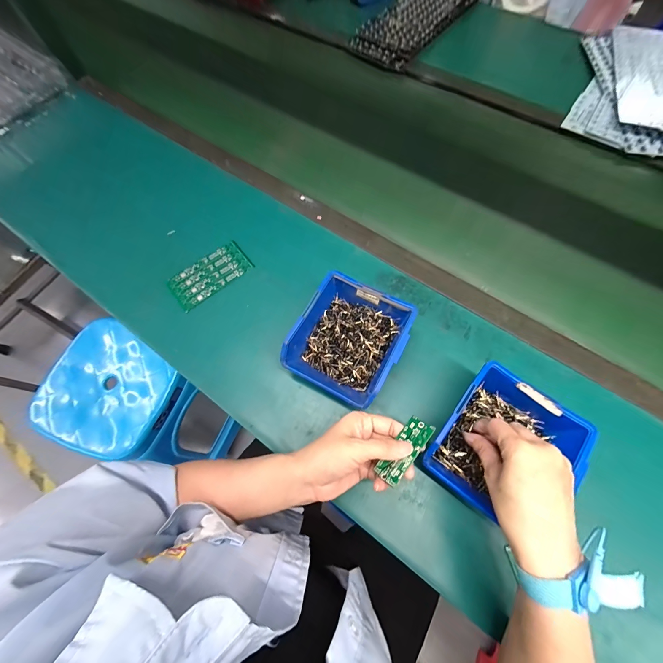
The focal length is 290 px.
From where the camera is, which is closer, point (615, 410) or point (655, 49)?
point (615, 410)

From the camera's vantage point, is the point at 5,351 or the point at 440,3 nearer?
the point at 440,3

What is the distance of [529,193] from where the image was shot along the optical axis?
49.8cm

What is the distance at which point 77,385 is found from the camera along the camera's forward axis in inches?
26.06

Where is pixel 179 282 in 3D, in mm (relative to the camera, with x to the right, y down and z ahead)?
(-226, -73, 437)

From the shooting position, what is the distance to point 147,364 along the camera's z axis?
676 millimetres

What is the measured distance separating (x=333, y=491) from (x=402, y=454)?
0.074 meters

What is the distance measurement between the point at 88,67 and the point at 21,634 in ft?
3.533

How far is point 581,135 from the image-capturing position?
0.532 m

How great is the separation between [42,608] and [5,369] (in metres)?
1.579

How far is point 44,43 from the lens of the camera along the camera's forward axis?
0.620 metres

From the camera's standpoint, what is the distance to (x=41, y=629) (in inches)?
5.29

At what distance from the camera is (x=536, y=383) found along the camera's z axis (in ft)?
1.243

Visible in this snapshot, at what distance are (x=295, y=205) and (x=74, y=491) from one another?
0.452 m

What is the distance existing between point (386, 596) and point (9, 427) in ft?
4.514

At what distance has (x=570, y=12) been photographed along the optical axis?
78.0cm

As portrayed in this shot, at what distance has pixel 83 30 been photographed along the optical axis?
697 mm

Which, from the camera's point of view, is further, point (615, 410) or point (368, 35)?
point (368, 35)

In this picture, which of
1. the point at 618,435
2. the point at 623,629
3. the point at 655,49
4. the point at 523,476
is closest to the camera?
the point at 523,476

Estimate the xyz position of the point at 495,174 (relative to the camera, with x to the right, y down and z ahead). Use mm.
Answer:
(284, -272, 511)

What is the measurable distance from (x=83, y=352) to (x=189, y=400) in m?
0.260

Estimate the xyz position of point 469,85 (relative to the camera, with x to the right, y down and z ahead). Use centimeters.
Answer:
(29.5, -52.7, 63.1)

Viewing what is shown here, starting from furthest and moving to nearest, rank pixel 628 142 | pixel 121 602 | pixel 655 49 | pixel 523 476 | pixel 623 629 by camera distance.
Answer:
1. pixel 655 49
2. pixel 628 142
3. pixel 623 629
4. pixel 523 476
5. pixel 121 602
